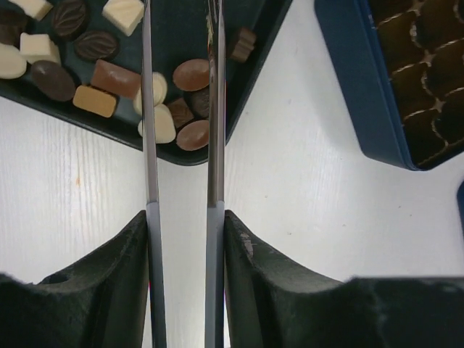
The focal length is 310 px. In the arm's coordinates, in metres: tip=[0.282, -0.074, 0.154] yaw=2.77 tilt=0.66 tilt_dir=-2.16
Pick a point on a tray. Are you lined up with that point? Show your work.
Tray: at (177, 35)
Where the gripper would land if it went straight down: (164, 163)
Error right in the image ≈ 0.016 m
Error up in the image ≈ 0.106 m
Image right, in the arm's axes = (cos(yaw), sin(yaw)) = (cos(2.77), sin(2.77)) = (-0.932, 0.363)
Image up, in the arm's axes = (-sin(yaw), cos(yaw)) = (-0.363, -0.932)
Move = error right × image right + error up × image up = 0.016 × (-0.932, 0.363) + 0.106 × (-0.363, -0.932) = (-0.053, -0.093) m
Goal = tip + move = (0.282, -0.074) + (-0.053, -0.093) = (0.229, -0.167) m
Length of the move = √((-0.053)² + (-0.093)²) = 0.107 m
Lined up (within 0.02 m)? 0.107 ≥ 0.02, so no
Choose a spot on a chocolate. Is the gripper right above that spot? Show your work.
Chocolate: at (51, 79)
Where the gripper would land if it went straight down: (164, 163)
Error right in the image ≈ -0.085 m
Error up in the image ≈ 0.070 m
Image right, in the arm's axes = (cos(yaw), sin(yaw)) = (cos(2.77), sin(2.77)) = (-0.932, 0.363)
Image up, in the arm's axes = (-sin(yaw), cos(yaw)) = (-0.363, -0.932)
Move = error right × image right + error up × image up = -0.085 × (-0.932, 0.363) + 0.070 × (-0.363, -0.932) = (0.054, -0.096) m
Goal = tip + move = (0.282, -0.074) + (0.054, -0.096) = (0.336, -0.170) m
Length of the move = √(0.054² + (-0.096)²) = 0.110 m
Lined up (within 0.02 m)? 0.110 ≥ 0.02, so no
